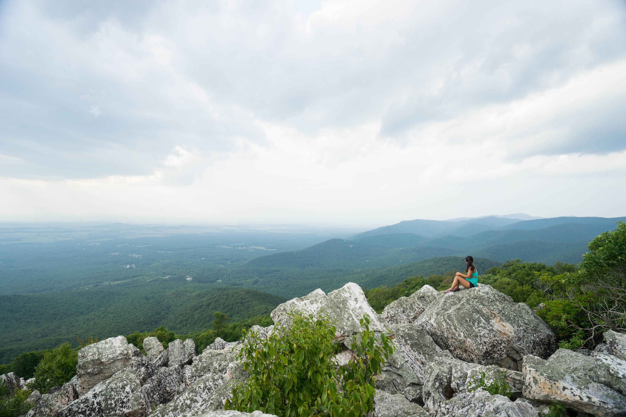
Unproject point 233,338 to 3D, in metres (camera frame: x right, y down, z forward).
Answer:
(-16.47, 26.90, 47.12)

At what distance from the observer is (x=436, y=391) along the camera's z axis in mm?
7066

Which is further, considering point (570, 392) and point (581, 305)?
point (581, 305)

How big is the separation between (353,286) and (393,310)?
5.38m

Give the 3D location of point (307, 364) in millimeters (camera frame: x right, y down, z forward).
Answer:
(-87, 2655, 3863)

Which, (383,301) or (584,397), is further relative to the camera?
(383,301)

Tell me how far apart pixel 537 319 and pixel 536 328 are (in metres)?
0.85

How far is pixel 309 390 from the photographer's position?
4.01 m

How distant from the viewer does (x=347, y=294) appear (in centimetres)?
1143

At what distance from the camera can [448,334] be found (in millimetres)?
10320

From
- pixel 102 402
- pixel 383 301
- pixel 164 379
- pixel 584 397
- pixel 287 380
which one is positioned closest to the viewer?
pixel 287 380

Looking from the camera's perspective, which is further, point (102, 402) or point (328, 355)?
point (102, 402)

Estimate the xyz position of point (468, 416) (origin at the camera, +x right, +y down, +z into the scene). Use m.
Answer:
(3.47, 4.62, 5.05)

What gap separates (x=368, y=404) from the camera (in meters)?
3.81

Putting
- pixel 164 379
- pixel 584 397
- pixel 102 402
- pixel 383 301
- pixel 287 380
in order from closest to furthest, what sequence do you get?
pixel 287 380 → pixel 584 397 → pixel 102 402 → pixel 164 379 → pixel 383 301

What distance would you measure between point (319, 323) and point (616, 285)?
14731mm

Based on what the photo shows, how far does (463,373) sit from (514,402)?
2676 millimetres

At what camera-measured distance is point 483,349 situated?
948 centimetres

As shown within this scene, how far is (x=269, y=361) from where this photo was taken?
162 inches

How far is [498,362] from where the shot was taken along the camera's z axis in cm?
938

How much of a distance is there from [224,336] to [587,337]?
53052 millimetres

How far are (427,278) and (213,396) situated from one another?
67.5 metres

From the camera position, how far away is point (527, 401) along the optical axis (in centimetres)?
598
